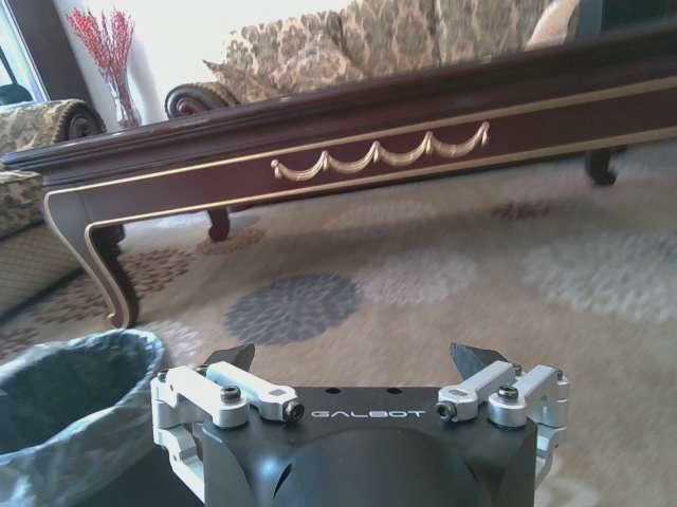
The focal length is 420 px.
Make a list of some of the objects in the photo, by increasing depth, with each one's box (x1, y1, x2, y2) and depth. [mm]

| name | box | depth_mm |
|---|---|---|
| trash can | [0, 330, 167, 507] | 547 |
| patterned cushion | [0, 225, 79, 315] | 1424 |
| beige patterned sofa | [0, 100, 105, 316] | 1424 |
| patterned cushion | [204, 60, 281, 104] | 2103 |
| patterned cushion | [435, 0, 550, 64] | 2231 |
| patterned cushion | [271, 33, 365, 93] | 2246 |
| patterned cushion | [341, 0, 439, 77] | 2325 |
| beige patterned sofa | [165, 0, 579, 117] | 2345 |
| patterned cushion | [224, 12, 342, 86] | 2428 |
| red berry branch | [67, 7, 134, 111] | 2684 |
| glass vase | [107, 72, 141, 129] | 2826 |

